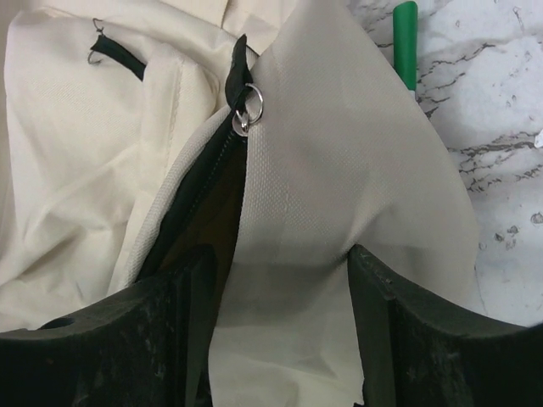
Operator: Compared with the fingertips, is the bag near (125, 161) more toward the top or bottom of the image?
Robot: top
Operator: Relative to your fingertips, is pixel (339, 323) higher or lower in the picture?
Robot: lower
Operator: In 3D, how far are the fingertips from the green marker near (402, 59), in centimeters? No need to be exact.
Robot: 12
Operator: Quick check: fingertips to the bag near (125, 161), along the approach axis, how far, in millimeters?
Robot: 88
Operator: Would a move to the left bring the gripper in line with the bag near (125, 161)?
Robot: yes
